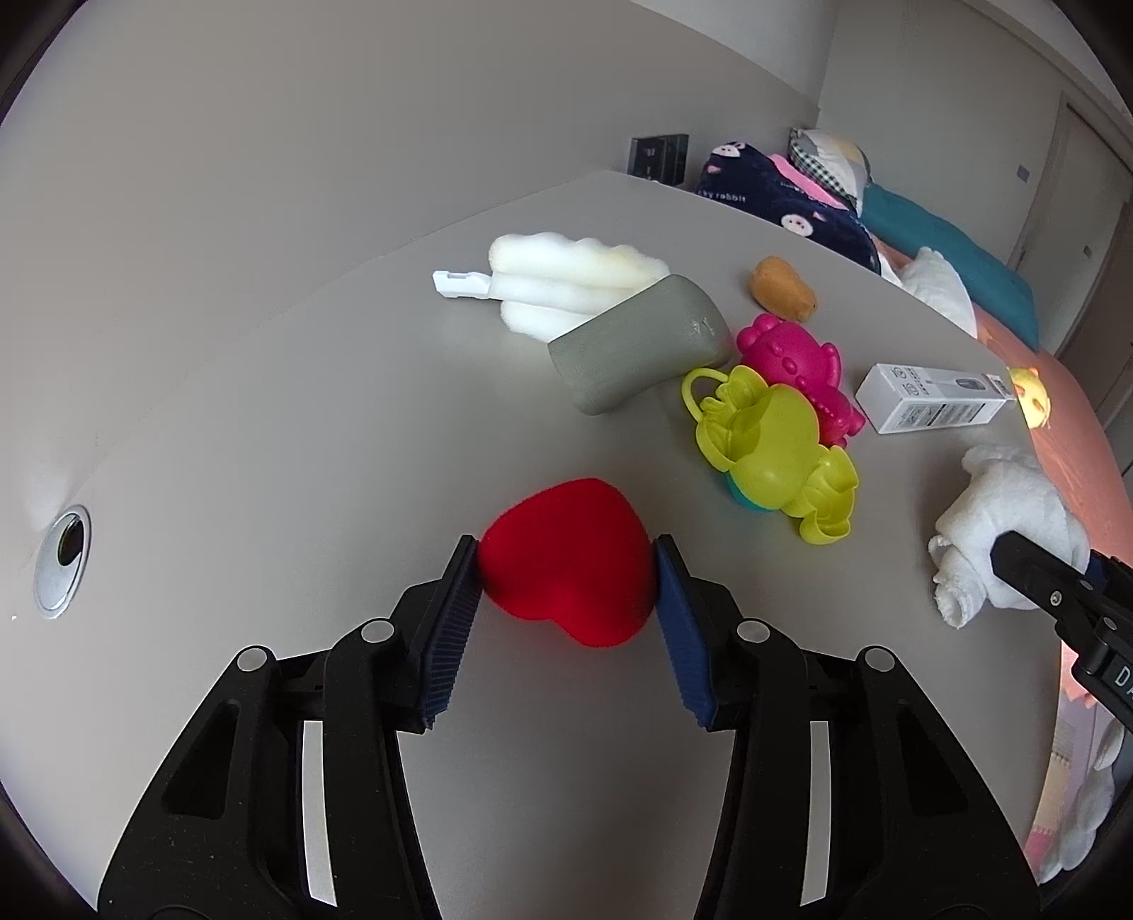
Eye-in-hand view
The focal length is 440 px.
After rotating the picture a whole turn, is the red heart on the right or left of the brown plush?
A: right
B: left
=> B
Seen from the camera, in which direction would pushing the red heart sideways never bring it nearer to the brown plush: right or left?
A: left
B: right
=> A
If a fog effect that thickens with distance were added to this image, which of the brown plush or the grey block located at (670, 330) would stay more clearly visible?
A: the brown plush
B: the grey block
=> B
If an ultrasonic sensor beside the lens pinged both, which echo would return first: the grey block located at (670, 330) or the brown plush?
A: the brown plush
B: the grey block
=> B
